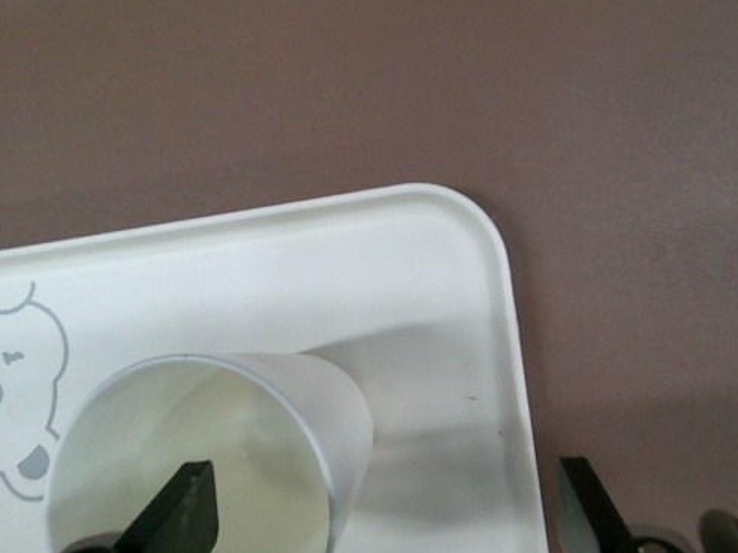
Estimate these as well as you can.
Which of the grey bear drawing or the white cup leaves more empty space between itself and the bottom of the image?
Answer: The grey bear drawing.
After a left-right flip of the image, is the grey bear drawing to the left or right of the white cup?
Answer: Right.
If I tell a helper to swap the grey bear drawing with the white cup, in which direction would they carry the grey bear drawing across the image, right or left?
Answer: Right.
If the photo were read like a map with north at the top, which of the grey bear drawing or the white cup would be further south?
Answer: The white cup.
